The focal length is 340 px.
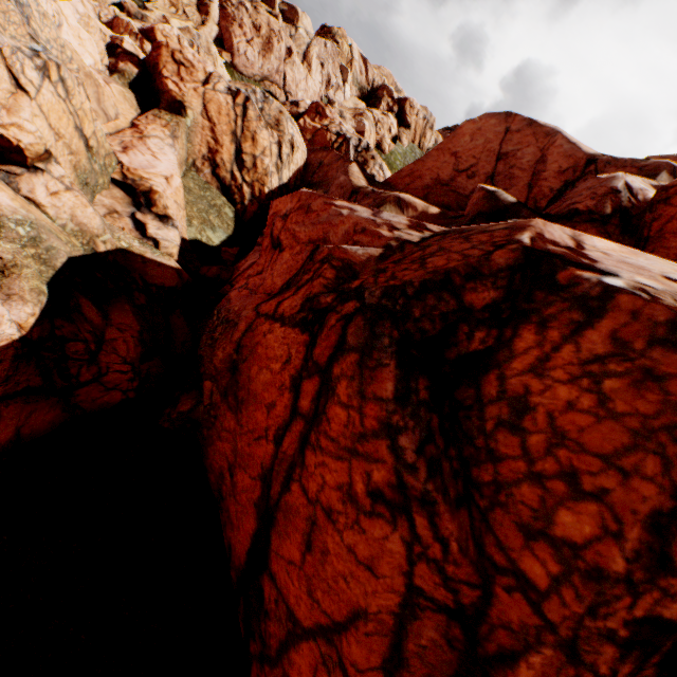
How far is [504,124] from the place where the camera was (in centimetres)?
2859

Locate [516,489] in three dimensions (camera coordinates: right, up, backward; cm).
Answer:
(287, -243, -545)

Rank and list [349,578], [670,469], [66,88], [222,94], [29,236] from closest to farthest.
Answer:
[670,469], [349,578], [29,236], [66,88], [222,94]

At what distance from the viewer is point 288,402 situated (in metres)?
8.16

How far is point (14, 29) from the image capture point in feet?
34.9

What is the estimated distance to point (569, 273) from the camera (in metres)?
6.05

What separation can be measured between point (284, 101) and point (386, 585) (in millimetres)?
43646

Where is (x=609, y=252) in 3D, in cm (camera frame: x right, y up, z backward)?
(586, 186, -731)

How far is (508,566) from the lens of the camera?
502 cm

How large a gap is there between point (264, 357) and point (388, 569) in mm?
5606

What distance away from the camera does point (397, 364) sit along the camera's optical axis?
6484 mm

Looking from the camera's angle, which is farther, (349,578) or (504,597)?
(349,578)

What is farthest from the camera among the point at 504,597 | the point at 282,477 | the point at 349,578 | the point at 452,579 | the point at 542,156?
the point at 542,156

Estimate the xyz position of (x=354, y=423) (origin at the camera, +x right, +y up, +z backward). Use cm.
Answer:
(31, -161, -641)

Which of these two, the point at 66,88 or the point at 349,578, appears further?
the point at 66,88

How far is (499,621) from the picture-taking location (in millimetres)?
4957

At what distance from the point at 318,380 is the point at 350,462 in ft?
6.33

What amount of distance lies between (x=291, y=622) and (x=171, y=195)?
1838 centimetres

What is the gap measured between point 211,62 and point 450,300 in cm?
3345

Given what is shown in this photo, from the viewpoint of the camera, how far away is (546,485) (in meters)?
5.18

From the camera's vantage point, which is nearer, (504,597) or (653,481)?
(653,481)

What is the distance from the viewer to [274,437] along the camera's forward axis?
8.18m

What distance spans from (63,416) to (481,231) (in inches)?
501
